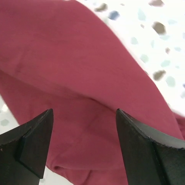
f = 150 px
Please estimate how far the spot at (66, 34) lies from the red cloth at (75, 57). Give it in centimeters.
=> Roughly 3.7 cm.
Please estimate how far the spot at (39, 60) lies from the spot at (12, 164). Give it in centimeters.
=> Roughly 17.8 cm.
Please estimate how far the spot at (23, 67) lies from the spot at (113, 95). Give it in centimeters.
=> Roughly 13.8 cm.
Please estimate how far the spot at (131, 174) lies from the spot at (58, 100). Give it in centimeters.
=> Roughly 15.2 cm.
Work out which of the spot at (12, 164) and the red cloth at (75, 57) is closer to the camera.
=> It's the spot at (12, 164).
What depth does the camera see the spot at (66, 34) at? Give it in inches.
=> I'd estimate 8.5 in.
